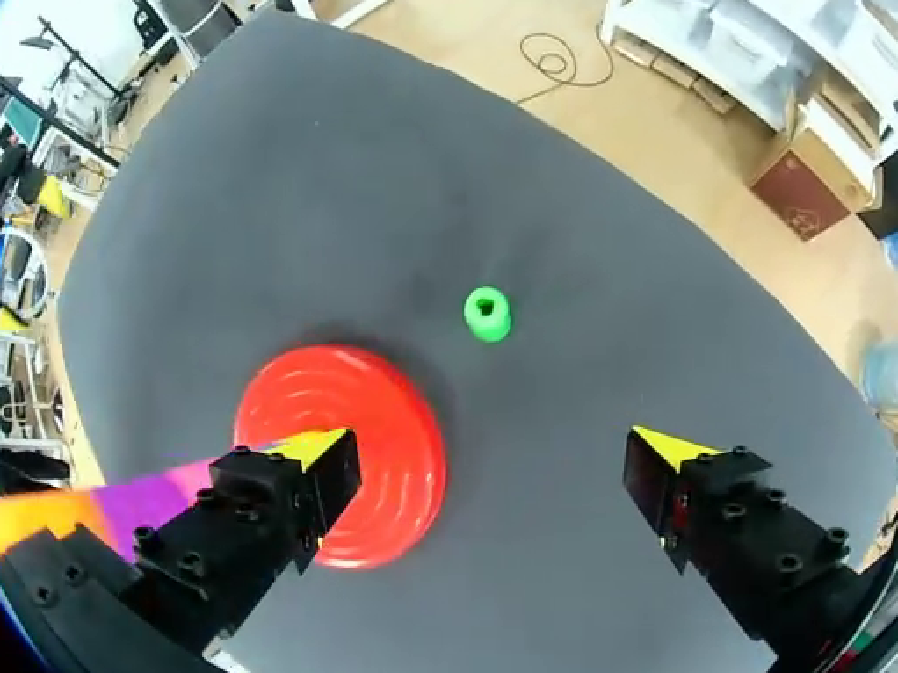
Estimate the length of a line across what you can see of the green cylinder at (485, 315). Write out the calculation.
Actual span ≈ 2.6 cm
Edges: (464, 315), (510, 315)
Span in pixels = 510 − 464 = 46 px
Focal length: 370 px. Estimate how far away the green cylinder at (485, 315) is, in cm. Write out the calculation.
Distance from the camera = focal length × actual span ÷ span in pixels = 370 × 2.6 ÷ 46 = 20.9 cm
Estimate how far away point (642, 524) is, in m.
0.227
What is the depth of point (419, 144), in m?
0.295
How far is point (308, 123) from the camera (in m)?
0.308
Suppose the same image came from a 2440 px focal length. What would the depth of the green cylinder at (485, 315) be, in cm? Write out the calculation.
Distance from the camera = focal length × actual span ÷ span in pixels = 2440 × 2.6 ÷ 46 = 137.9 cm
